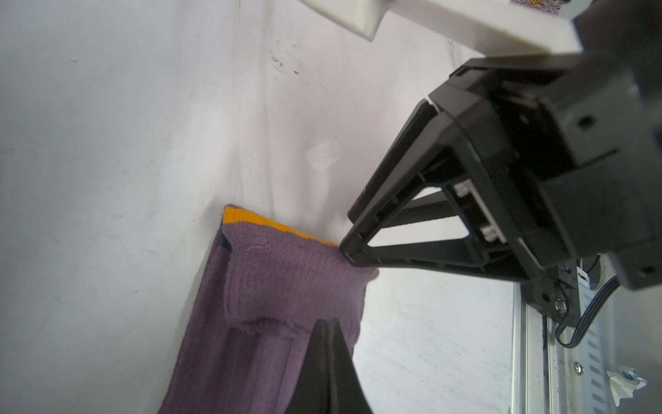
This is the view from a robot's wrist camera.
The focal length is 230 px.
Operator: Please tell me the depth of point <208, 124> as seen from the camera.
A) 22.5 cm B) 15.2 cm
Robot: B)
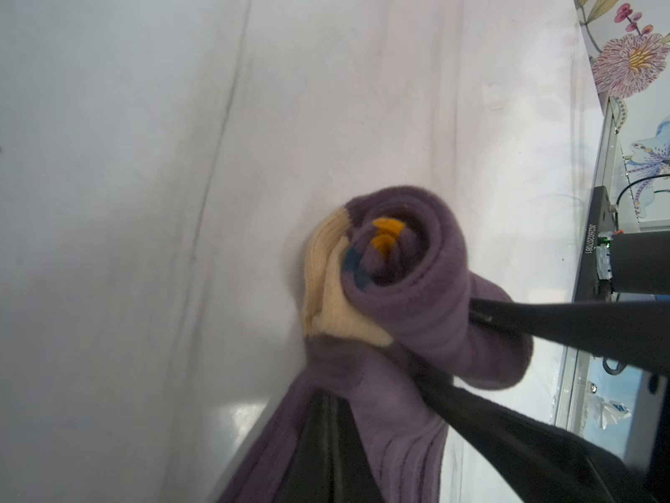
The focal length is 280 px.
Operator: Please tell me the depth of point <83, 19> as seen from the camera.
A) 3.5 cm B) 6.6 cm
Robot: B)
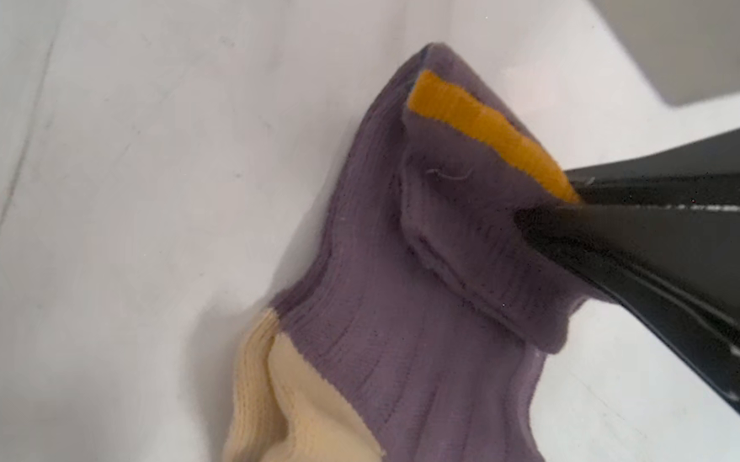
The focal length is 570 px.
Operator: Please tell me the depth of point <6, 181> as seen from the camera.
A) 25.6 cm B) 5.5 cm C) 11.9 cm D) 55.4 cm
Robot: C)
